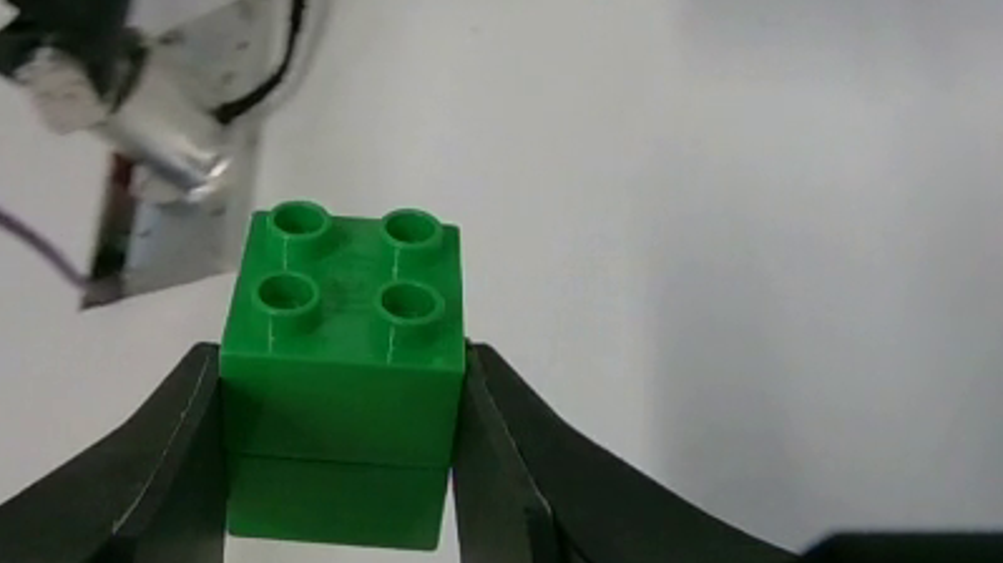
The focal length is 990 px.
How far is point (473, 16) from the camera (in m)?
0.53
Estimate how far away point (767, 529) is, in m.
0.34
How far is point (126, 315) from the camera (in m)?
0.59
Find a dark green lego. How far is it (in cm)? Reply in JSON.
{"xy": [345, 330], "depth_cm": 12.9}
